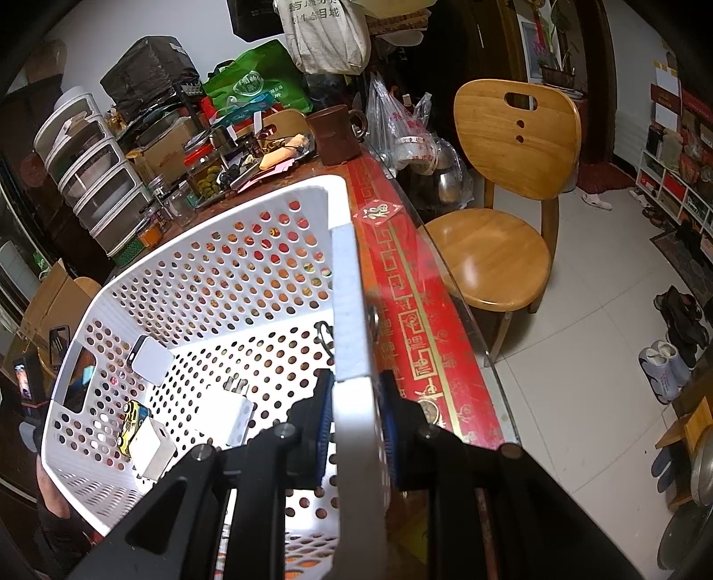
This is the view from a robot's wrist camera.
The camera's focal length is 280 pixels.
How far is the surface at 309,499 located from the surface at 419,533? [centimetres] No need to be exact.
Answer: 8 cm
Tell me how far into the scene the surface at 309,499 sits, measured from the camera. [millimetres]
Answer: 147 mm
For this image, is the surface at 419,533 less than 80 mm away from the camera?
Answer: no
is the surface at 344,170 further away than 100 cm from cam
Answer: no
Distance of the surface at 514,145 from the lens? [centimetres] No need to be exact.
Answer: 60 cm
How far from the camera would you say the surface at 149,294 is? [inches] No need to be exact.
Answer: 9 in
